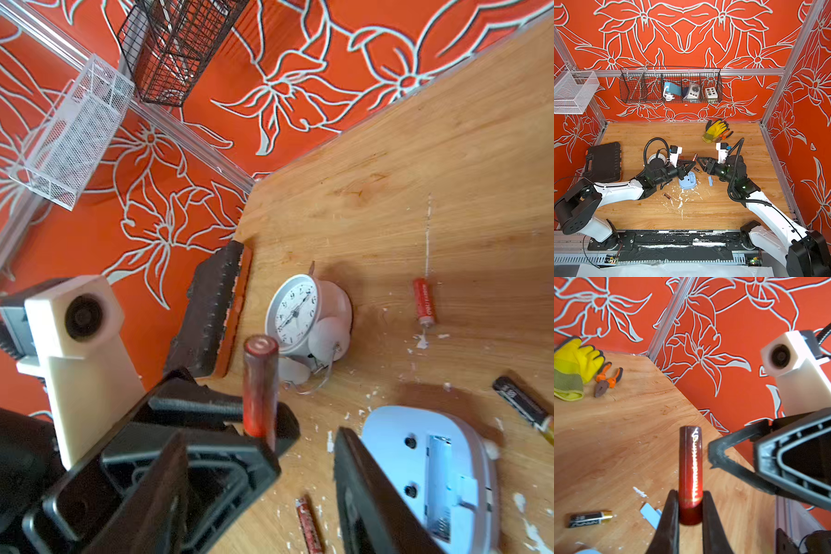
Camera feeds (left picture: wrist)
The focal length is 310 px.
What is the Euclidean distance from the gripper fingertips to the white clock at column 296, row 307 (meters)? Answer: 0.310
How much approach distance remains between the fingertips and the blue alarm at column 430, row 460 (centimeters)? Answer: 8.2
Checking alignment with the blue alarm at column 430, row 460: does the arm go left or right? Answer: right
